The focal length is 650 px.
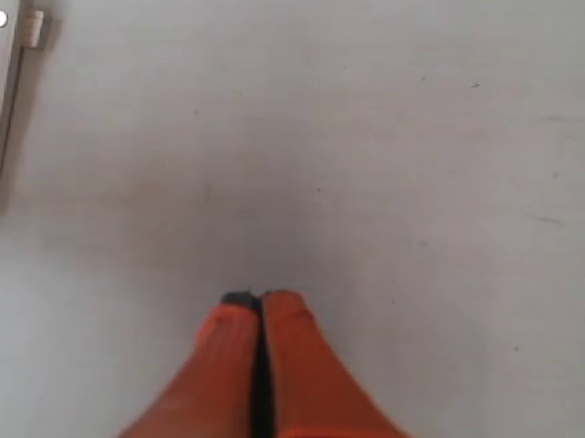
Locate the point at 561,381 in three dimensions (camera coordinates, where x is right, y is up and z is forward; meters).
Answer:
(0.103, -0.062, 0.263)

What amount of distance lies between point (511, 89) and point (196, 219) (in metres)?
0.144

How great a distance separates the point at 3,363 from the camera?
29.7 cm

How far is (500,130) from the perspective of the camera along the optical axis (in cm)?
27.2

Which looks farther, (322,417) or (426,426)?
(426,426)

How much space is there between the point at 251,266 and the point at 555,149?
0.437 ft

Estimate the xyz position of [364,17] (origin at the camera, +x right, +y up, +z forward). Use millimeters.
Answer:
(32, 88, 284)

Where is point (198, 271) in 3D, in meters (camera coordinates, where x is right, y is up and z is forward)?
(-0.041, -0.023, 0.287)

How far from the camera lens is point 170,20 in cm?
29.7

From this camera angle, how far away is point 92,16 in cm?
30.3

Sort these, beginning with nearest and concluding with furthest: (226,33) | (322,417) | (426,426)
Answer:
(322,417) → (426,426) → (226,33)

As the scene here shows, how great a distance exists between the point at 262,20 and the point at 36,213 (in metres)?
0.137

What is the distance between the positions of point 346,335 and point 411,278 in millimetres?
36

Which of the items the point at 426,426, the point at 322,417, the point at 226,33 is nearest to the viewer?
the point at 322,417

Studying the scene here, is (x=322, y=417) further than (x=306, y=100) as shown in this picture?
No

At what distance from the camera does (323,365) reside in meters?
0.092

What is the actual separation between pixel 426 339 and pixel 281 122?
0.356 ft

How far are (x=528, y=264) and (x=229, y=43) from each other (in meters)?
0.158

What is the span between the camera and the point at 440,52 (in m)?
0.278

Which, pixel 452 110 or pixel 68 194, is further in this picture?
pixel 68 194

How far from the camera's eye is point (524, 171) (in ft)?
0.884

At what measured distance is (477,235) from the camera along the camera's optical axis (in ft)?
0.888

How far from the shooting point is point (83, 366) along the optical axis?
29.2 cm
